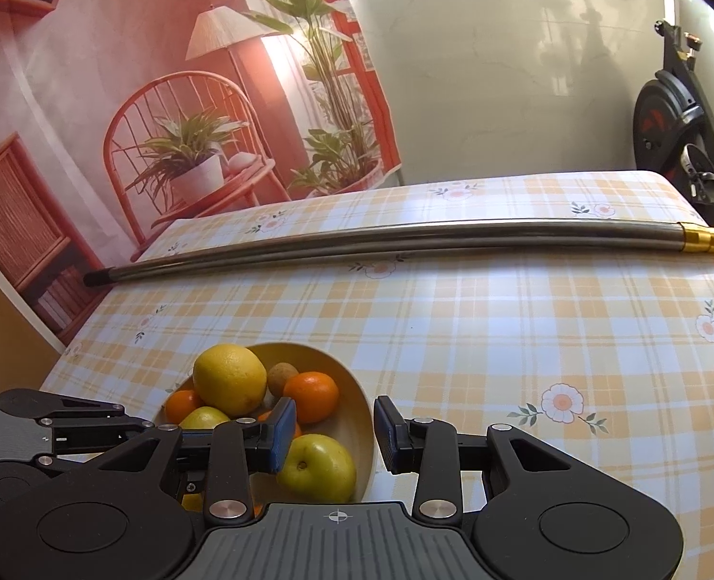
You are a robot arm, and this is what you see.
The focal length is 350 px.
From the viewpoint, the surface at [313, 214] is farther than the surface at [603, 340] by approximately twenty-seven centimetres.
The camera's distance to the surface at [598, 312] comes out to twenty-four centimetres.
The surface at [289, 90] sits eighty-eight centimetres from the camera.
